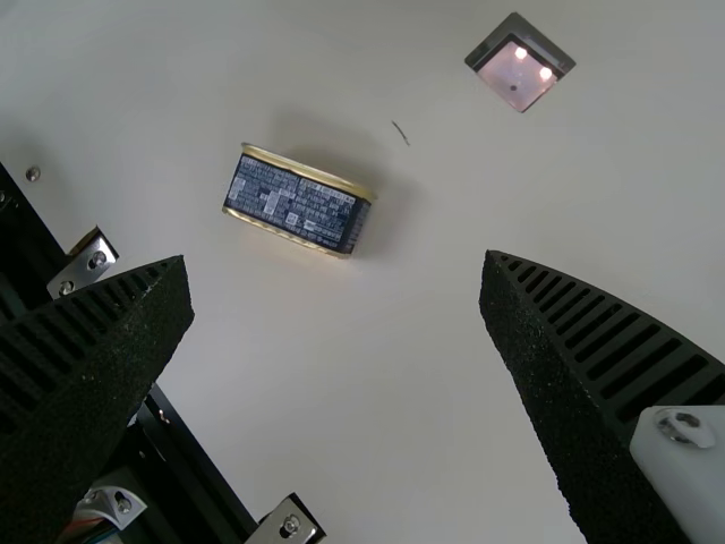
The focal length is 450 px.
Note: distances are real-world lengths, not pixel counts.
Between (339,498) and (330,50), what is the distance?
0.345 m

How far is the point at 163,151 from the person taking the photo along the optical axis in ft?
1.250

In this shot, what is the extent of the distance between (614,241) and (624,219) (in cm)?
1.7

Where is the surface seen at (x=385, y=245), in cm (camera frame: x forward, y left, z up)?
(33.2, -1.7, 1.9)

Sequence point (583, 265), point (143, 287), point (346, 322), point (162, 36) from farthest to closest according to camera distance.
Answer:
point (162, 36), point (346, 322), point (583, 265), point (143, 287)

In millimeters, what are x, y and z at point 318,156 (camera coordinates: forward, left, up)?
(349, 35, 90)

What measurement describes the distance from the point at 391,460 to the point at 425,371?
0.228 ft

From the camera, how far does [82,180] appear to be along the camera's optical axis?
39.7cm

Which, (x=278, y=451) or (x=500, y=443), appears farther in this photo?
(x=278, y=451)

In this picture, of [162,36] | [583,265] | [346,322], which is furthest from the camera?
[162,36]

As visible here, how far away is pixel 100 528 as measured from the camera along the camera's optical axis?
336 mm

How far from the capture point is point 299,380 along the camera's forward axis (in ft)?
1.115

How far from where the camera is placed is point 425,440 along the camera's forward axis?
31.6 cm

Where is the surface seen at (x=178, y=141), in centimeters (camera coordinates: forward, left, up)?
(37.8, 15.8, 11.1)

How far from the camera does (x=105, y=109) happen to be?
39.8 centimetres

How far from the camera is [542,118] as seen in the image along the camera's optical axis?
1.031 ft

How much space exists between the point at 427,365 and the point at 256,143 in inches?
8.71

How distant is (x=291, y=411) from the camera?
0.339 meters

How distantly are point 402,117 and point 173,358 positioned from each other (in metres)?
0.266

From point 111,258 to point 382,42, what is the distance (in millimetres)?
291

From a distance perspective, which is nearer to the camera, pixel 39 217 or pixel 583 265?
pixel 583 265

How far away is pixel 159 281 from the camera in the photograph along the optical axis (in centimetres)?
10.4

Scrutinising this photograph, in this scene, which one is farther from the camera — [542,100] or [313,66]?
[313,66]
